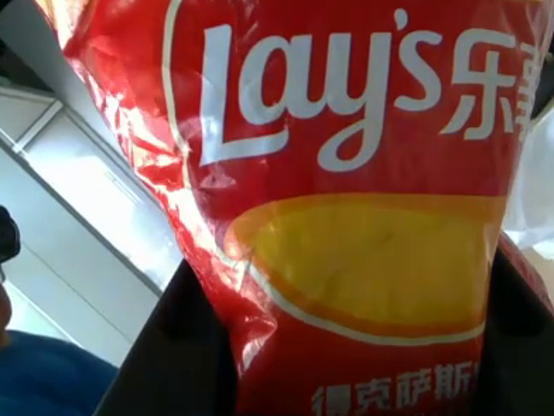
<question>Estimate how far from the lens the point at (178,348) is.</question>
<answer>Roughly 7.8 cm.</answer>
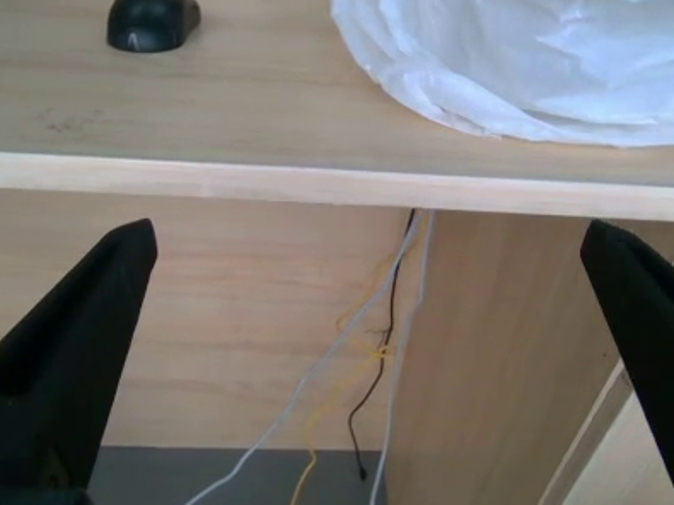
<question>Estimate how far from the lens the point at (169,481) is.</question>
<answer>Roughly 99.8 cm.</answer>
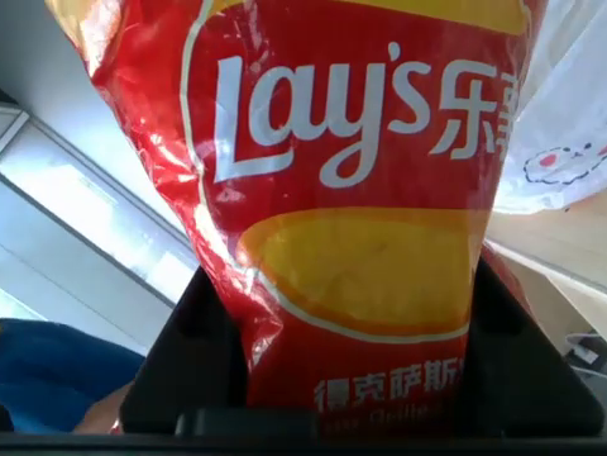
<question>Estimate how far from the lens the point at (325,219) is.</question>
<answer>Roughly 6.5 cm.</answer>
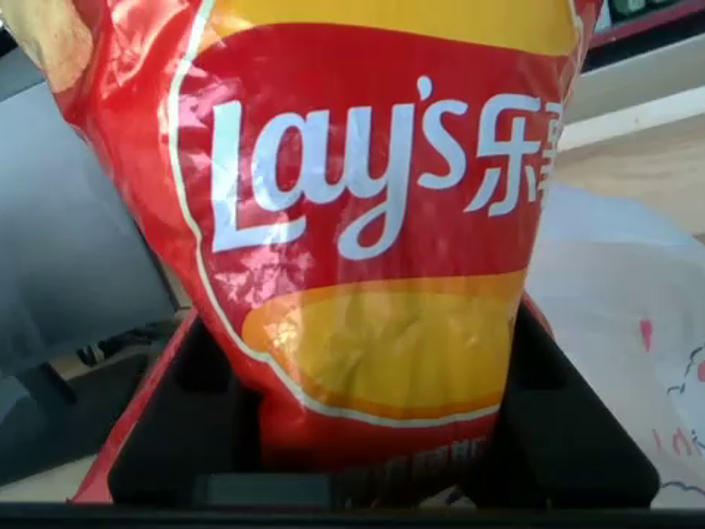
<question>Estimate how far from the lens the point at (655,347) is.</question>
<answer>Roughly 20.6 cm.</answer>
